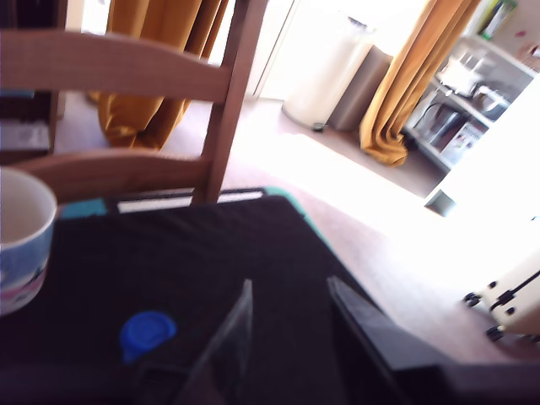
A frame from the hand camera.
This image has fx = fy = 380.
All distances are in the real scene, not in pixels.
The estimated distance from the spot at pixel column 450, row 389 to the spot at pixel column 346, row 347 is 5.5cm.
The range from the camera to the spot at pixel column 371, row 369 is 8.8cm.
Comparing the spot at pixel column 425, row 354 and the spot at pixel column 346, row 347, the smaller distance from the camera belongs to the spot at pixel column 425, row 354.
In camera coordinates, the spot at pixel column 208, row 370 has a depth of 8.8cm.
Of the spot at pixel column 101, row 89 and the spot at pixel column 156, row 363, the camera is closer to the spot at pixel column 156, row 363.
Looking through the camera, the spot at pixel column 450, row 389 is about 5.4cm away.
